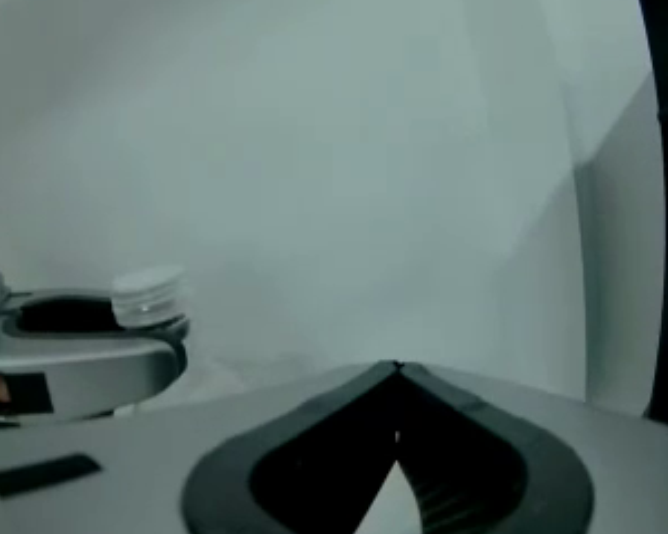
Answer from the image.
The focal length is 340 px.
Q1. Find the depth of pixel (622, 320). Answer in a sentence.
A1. Pixel (622, 320) has a depth from the camera of 46.7 centimeters.

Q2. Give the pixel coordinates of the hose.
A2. I can't answer that: there isn't a hose in the photo.

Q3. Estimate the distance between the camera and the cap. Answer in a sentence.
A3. The cap has a depth from the camera of 15.5 centimeters.

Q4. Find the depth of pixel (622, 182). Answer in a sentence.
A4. Looking through the camera, pixel (622, 182) is about 38.1 centimeters away.

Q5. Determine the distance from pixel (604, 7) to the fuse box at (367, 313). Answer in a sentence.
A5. I'd need a view that shows the fuse box, and this one doesn't.

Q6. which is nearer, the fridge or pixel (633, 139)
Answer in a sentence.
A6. I can't answer that: there isn't a fridge in the photo.

